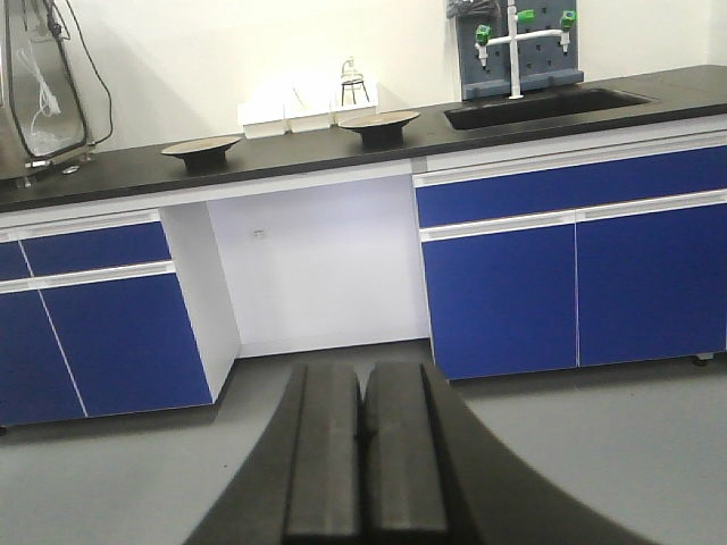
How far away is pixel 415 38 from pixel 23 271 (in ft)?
4.717

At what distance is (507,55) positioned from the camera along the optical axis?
1953 mm

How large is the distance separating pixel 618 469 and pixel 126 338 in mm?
1330

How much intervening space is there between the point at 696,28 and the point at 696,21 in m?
0.026

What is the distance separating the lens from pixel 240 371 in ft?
6.503

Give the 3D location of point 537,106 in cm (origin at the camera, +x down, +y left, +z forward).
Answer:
(-47.9, -56.3, 182.0)

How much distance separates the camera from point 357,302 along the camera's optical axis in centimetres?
194.1

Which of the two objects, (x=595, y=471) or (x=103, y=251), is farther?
(x=103, y=251)

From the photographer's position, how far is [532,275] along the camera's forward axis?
1.494 meters

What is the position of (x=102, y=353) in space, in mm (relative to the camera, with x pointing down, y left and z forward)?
(288, 752, 1635)

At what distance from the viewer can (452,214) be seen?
144.0 cm

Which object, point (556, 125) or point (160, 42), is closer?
point (556, 125)

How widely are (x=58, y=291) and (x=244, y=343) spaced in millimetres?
653

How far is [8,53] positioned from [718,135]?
6.188 feet

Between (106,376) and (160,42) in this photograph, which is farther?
(160,42)

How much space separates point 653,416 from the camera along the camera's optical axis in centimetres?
146.7

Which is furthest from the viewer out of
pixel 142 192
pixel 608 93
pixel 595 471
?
pixel 608 93

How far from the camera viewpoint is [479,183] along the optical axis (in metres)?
1.408

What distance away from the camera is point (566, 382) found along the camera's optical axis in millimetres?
1659

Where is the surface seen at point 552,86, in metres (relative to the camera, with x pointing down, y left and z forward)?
(-0.574, -0.649, 1.934)

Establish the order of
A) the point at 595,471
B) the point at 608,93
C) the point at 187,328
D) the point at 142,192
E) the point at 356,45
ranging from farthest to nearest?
the point at 356,45
the point at 608,93
the point at 187,328
the point at 142,192
the point at 595,471

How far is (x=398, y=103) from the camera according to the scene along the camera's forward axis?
2.057 m

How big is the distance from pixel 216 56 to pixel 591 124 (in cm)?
133.6
